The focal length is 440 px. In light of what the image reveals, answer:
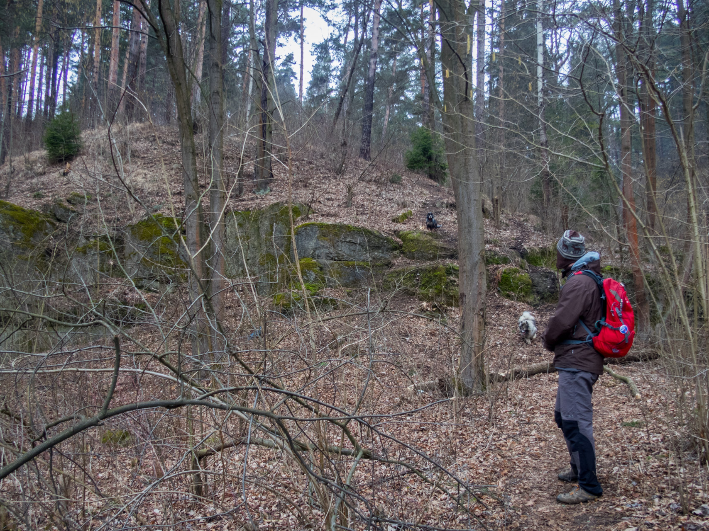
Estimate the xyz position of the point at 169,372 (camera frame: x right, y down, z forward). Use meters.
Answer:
(-1.68, 0.98, 4.02)

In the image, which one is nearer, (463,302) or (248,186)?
(463,302)

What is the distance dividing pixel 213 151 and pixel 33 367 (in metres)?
3.26

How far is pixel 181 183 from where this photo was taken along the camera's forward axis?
1300 centimetres

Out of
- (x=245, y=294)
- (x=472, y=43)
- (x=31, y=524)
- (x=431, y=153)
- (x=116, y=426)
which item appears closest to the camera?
(x=31, y=524)

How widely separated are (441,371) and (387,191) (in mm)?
10228

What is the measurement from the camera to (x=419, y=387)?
15.3 feet

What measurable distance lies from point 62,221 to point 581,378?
40.2 feet

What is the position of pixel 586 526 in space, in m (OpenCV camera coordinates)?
(1.49, 1.67, 2.80)

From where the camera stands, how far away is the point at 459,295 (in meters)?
5.76

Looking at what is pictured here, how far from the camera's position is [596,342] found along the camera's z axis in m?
3.04

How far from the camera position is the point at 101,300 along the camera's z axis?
2445 millimetres

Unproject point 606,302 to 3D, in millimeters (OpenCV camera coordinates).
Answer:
(1771, 259, 3072)

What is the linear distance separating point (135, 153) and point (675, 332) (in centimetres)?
1458

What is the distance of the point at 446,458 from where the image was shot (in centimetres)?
350

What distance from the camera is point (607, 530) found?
2.70m

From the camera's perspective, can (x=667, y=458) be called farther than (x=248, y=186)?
No

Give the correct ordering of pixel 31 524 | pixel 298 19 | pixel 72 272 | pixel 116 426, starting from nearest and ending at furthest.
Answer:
pixel 31 524 < pixel 116 426 < pixel 72 272 < pixel 298 19

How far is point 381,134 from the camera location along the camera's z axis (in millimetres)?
21272

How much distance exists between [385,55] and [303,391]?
24685 millimetres

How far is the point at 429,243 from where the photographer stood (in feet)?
36.3

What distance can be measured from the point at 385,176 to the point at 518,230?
4.99 m

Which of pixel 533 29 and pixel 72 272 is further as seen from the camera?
pixel 533 29
